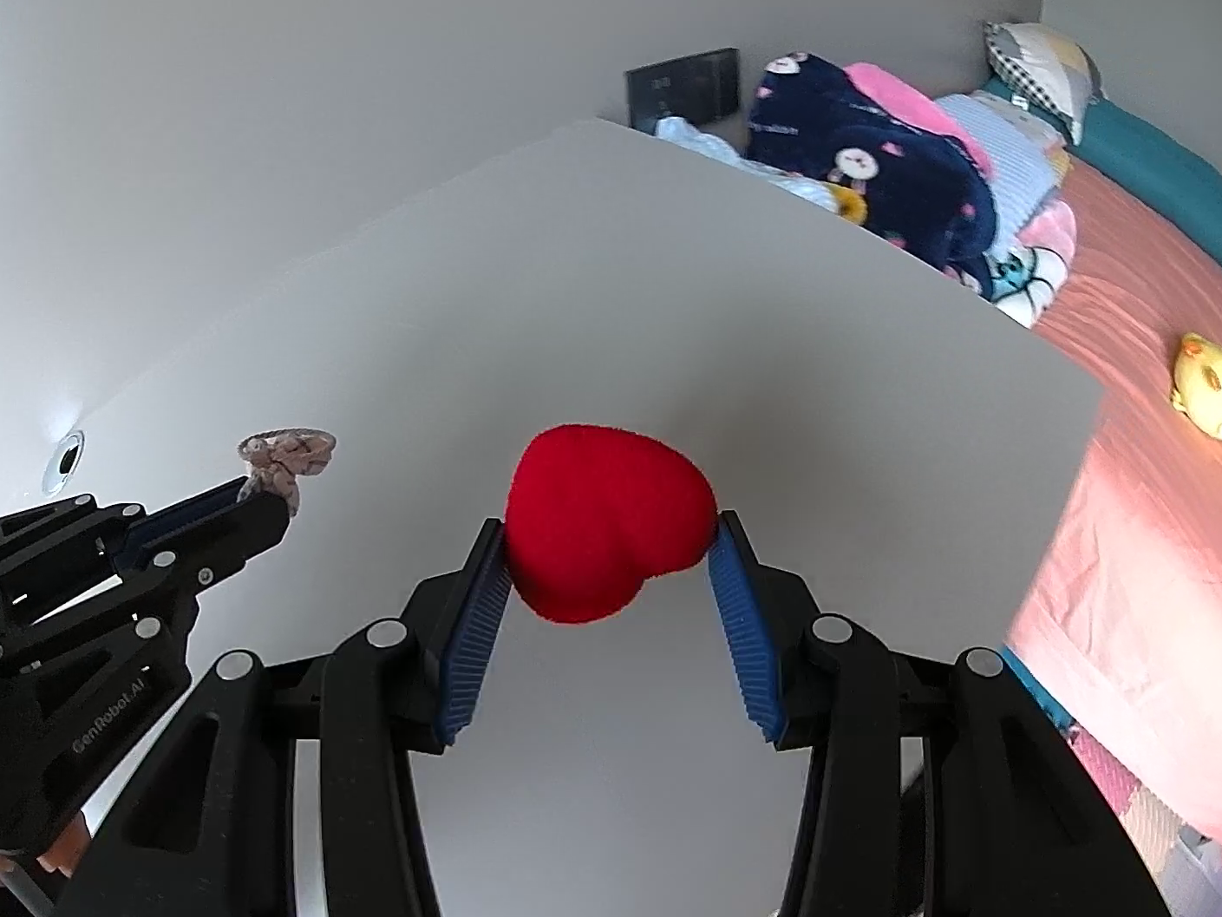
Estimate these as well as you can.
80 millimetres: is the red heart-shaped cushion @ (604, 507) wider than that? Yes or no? no
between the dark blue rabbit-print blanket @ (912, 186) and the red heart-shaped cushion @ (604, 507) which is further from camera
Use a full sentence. Of the dark blue rabbit-print blanket @ (912, 186) and the red heart-shaped cushion @ (604, 507), the one with the larger depth is the dark blue rabbit-print blanket.
